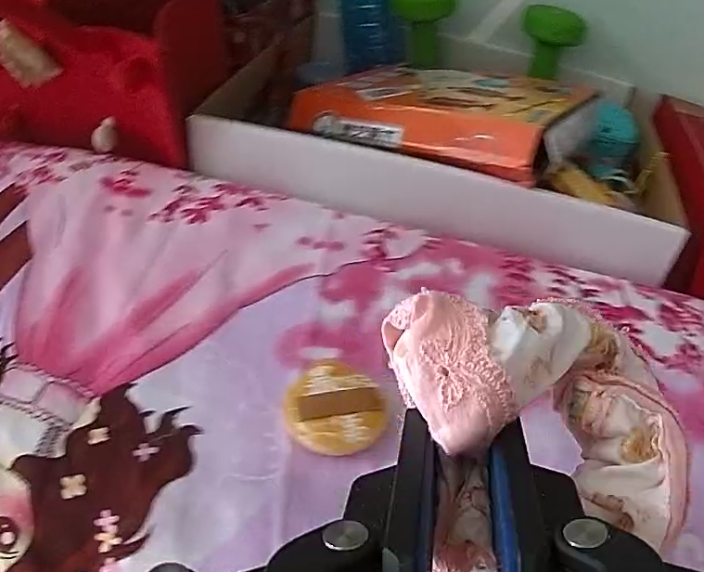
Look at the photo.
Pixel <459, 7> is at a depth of 61.3 centimeters.
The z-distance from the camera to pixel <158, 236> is 38.3 centimeters.
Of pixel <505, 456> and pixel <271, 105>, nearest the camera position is pixel <505, 456>.
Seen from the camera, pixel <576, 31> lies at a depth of 53.8 centimeters.
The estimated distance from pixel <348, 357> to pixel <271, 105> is 35.3 centimeters.
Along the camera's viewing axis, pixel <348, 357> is 32.2 centimeters out.
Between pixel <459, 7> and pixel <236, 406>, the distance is 53.8 centimeters.
